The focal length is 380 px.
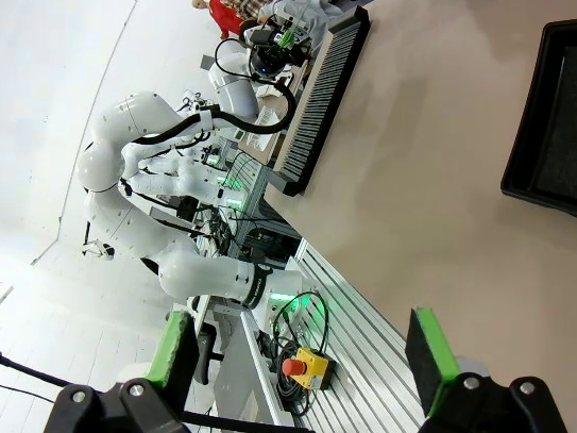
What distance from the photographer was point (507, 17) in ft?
1.29

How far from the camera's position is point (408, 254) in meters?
0.47

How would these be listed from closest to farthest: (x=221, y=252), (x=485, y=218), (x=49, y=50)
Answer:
(x=485, y=218) < (x=221, y=252) < (x=49, y=50)

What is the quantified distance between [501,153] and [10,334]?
3.96m

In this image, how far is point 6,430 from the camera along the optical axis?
6.347 ft

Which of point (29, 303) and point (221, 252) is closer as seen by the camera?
point (221, 252)

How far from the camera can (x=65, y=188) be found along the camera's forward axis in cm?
474.8

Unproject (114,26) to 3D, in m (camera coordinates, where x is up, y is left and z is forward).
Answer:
(2.527, 2.331, 4.293)

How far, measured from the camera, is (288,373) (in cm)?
77.6

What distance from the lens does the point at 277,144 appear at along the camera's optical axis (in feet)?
6.51

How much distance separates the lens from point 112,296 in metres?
4.51

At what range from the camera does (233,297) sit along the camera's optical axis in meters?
1.04

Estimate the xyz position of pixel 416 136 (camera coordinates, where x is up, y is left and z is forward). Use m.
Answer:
(0.117, -0.187, 0.532)

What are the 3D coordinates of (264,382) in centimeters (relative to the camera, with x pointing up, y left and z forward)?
(-45.3, 6.7, 97.7)

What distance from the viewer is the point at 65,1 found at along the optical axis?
12.872 feet

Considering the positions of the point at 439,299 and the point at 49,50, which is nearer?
the point at 439,299

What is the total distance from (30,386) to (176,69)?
163.93 inches

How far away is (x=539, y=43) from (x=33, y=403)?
3532mm

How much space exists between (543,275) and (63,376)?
3.63 metres

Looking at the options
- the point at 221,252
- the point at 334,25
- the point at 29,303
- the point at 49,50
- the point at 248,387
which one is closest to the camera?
the point at 334,25

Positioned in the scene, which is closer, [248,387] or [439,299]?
[439,299]

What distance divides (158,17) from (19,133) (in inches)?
98.70

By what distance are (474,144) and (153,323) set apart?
15.272 feet
